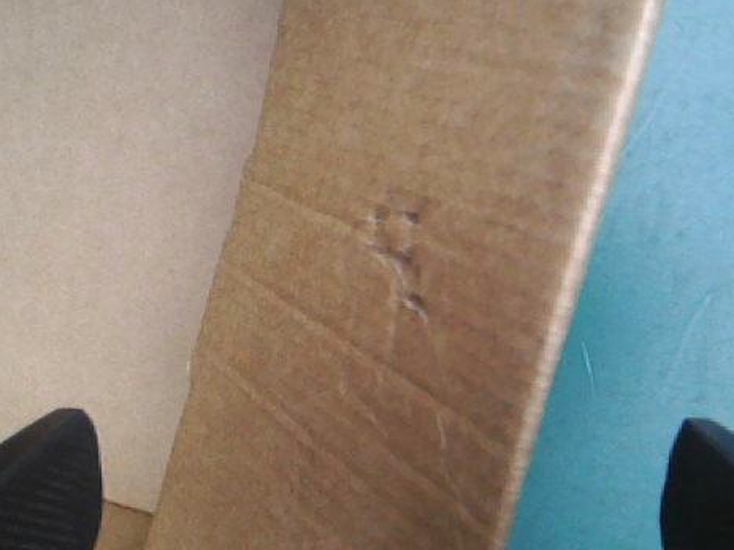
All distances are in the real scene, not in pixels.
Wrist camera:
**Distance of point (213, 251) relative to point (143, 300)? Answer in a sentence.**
I'd say 2.7 centimetres.

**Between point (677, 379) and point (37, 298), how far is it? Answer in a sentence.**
My estimate is 19.0 centimetres.

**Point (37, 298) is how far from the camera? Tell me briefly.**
Looks like 24.4 centimetres.

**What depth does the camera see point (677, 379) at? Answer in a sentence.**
That's 21.6 centimetres.

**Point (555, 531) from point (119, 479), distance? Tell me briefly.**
Close to 13.3 centimetres.

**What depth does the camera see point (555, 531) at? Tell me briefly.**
Maybe 22.7 centimetres.

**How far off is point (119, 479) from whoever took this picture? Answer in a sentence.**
I'd say 24.6 centimetres.

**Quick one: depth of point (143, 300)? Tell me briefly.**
23.8 centimetres or so.

